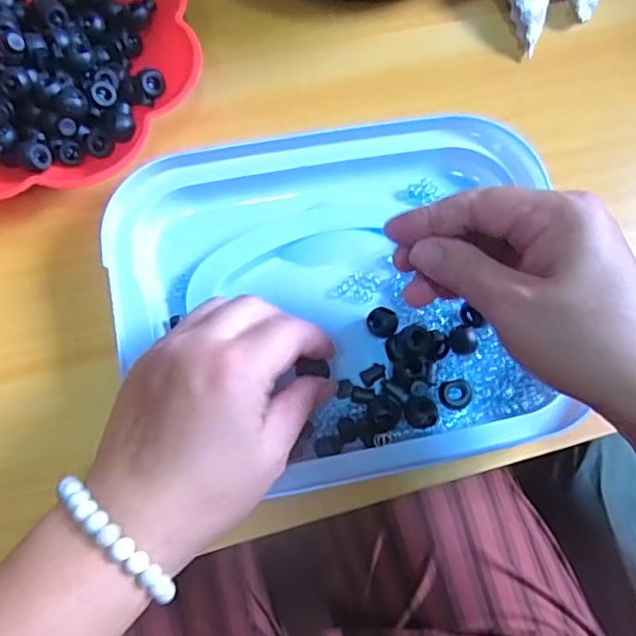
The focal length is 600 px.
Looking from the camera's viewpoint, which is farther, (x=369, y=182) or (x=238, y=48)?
(x=238, y=48)

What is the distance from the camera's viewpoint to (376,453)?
334 mm

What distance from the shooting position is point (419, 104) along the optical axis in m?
0.430

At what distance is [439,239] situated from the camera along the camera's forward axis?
275 millimetres

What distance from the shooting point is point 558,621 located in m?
0.380

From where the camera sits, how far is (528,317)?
0.784 feet

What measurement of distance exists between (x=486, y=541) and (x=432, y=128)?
0.268m

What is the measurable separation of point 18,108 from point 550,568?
1.489 feet

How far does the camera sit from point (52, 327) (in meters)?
0.345

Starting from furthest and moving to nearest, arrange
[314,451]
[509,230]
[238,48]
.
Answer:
[238,48] > [314,451] > [509,230]

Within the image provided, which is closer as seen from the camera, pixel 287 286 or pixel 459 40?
pixel 287 286

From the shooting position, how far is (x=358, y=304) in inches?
14.10

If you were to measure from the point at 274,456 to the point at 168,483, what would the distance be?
1.93 inches

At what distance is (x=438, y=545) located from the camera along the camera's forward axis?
39.0cm

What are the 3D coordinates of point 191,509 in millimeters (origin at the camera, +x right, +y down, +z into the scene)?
(-50, 75, 233)

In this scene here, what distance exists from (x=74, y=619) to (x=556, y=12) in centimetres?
49.6

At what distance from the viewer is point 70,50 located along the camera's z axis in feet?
1.208

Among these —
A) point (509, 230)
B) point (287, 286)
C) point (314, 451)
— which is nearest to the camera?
point (509, 230)

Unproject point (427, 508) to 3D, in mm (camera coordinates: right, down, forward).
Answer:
(73, 126, 395)

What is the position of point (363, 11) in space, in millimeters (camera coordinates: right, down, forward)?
(34, -228, 445)

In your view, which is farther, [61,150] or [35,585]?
[61,150]

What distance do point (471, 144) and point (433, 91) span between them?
0.080 meters

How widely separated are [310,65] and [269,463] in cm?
29.5
